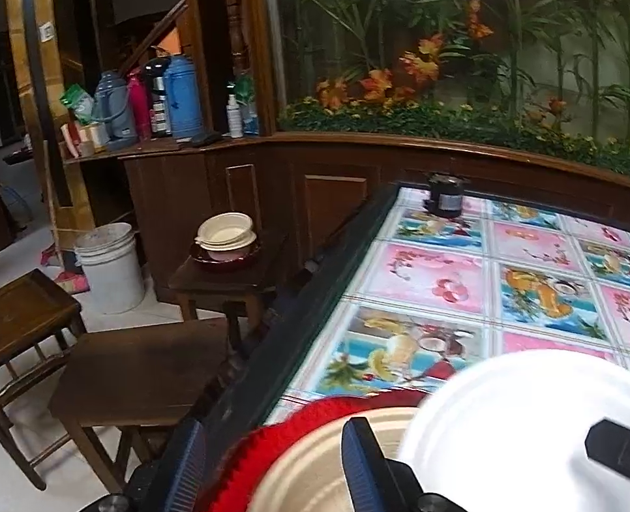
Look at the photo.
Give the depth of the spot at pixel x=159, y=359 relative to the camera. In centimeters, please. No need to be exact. Around 73 cm.
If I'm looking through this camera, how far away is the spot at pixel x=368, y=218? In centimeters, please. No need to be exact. That's 59 cm.
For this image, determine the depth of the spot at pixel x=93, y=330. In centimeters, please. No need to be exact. I'd estimate 160 cm.
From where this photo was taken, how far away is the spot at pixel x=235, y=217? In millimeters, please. Roughly 1099 mm.
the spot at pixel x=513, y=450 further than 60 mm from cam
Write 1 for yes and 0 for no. 1
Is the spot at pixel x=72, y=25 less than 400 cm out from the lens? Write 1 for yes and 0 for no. 1
